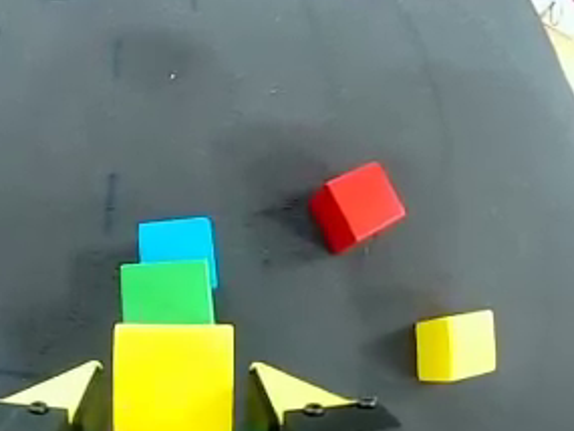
what depth is point (270, 196) at
(in inches)

8 in

How far off is the yellow cube near (174, 379) from whoever took this picture, in inches?

4 in

Quick one: depth of point (262, 182), in inches?

9 in

Okay, point (262, 232) versus point (359, 107): which one's closer to the camera?

Point (262, 232)

How far does point (512, 71) lie from the point of view of this shot, in inches?

12 in

